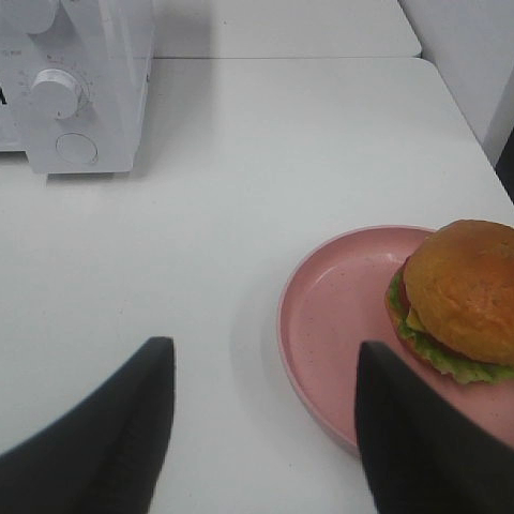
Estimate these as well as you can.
tool tip to the burger at (484, 288) along axis	197mm
gap fingertips the round pink plate at (326, 321)	293mm
the burger at (484, 288) offset from gripper (L/R)	137mm right
